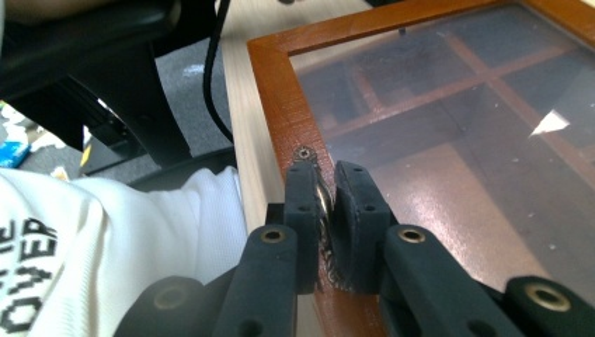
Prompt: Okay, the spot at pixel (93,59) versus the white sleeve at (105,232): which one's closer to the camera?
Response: The white sleeve at (105,232)

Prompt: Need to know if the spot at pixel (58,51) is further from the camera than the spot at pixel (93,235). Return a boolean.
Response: True

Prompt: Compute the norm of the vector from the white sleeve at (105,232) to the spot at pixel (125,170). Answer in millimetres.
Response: About 1172 millimetres

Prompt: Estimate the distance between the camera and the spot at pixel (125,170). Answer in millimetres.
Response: About 1293 millimetres

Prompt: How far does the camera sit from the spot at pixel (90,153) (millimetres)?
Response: About 1350 millimetres

